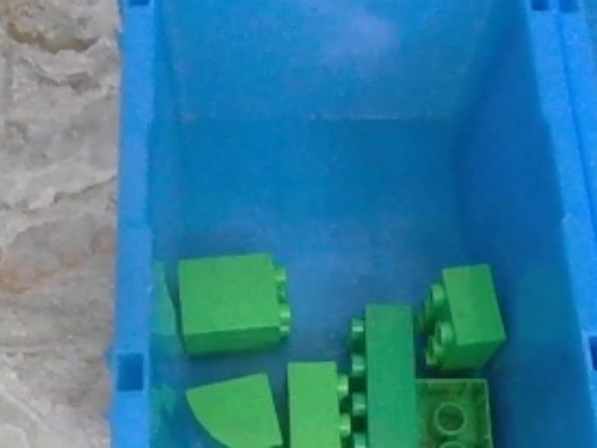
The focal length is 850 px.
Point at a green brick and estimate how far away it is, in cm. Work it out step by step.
Position in the image: (236, 312)
Edges: (230, 255), (237, 350)
Size in the image = sqrt((237 - 230)**2 + (350 - 255)**2) = 95 px
True size ~ 3.8 cm
Distance = focal length * true size / size in the image = 850 * 3.8 / 95 = 34.0 cm
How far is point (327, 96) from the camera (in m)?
0.387
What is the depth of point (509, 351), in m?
0.327
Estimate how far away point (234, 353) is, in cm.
35.9
